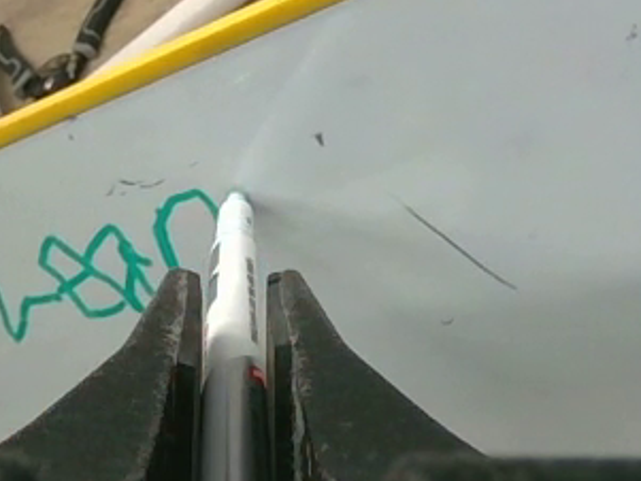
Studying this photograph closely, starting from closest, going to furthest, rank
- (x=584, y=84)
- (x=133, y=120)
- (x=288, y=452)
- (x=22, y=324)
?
1. (x=288, y=452)
2. (x=584, y=84)
3. (x=133, y=120)
4. (x=22, y=324)

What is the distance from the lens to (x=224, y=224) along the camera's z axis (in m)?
0.199

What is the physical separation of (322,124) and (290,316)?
0.248 feet

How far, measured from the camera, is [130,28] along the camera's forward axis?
0.629m

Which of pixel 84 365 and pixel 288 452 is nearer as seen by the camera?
pixel 288 452

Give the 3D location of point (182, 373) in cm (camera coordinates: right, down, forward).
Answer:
(-1.8, 1.7, 11.6)

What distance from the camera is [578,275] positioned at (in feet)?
0.682

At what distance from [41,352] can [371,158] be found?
12.2 centimetres

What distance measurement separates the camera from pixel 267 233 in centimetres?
21.9

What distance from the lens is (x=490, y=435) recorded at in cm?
24.0

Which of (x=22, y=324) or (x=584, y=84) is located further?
(x=22, y=324)

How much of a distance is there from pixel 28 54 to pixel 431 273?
548mm

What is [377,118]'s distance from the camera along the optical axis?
0.196 m

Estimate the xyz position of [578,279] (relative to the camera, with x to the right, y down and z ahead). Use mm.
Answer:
(56, 8, 208)

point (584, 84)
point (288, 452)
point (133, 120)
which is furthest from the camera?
point (133, 120)

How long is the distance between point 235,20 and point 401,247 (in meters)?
0.064

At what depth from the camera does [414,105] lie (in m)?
0.193

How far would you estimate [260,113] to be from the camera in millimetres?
201

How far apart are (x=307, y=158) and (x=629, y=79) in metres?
0.068

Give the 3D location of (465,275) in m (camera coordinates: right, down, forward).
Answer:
(0.032, 0.008, 0.214)

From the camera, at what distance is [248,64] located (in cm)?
19.4

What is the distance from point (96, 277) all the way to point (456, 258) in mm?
94
